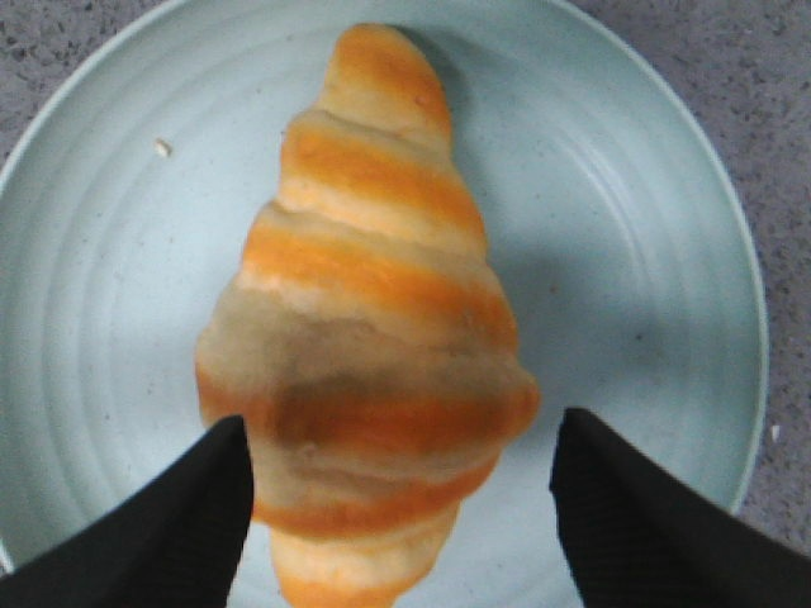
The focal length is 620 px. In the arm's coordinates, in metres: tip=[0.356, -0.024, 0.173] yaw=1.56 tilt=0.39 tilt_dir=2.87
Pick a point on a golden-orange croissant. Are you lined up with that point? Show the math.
Golden-orange croissant: at (359, 341)
Where the gripper would land: (406, 442)
Gap right in the picture: about -0.009 m
Gap up in the picture: about 0.022 m
Picture right, in the arm's axes = (cos(yaw), sin(yaw)) = (cos(1.56), sin(1.56)) = (0.011, 1.000)
Picture up, in the arm's axes = (-sin(yaw), cos(yaw)) = (-1.000, 0.011)
Move = gap right * picture right + gap up * picture up = -0.009 * (0.011, 1.000) + 0.022 * (-1.000, 0.011) = (-0.022, -0.009) m
Goal = tip + move = (0.356, -0.024) + (-0.022, -0.009) = (0.334, -0.033) m
Distance to move = sqrt((-0.022)^2 + (-0.009)^2) = 0.024 m
Lined up (within 0.02 m)? 0.024 >= 0.02, so no
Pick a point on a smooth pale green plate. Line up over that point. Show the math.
Smooth pale green plate: at (624, 259)
Where the gripper would land: (406, 442)
Gap right in the picture: about 0.073 m
Gap up in the picture: about 0.042 m
Picture right, in the arm's axes = (cos(yaw), sin(yaw)) = (cos(1.56), sin(1.56)) = (0.011, 1.000)
Picture up, in the arm's axes = (-sin(yaw), cos(yaw)) = (-1.000, 0.011)
Move = gap right * picture right + gap up * picture up = 0.073 * (0.011, 1.000) + 0.042 * (-1.000, 0.011) = (-0.041, 0.073) m
Goal = tip + move = (0.356, -0.024) + (-0.041, 0.073) = (0.315, 0.049) m
Distance to move = sqrt((-0.041)^2 + 0.073^2) = 0.084 m
Lined up to begin with (within 0.02 m)? 0.084 >= 0.02, so no
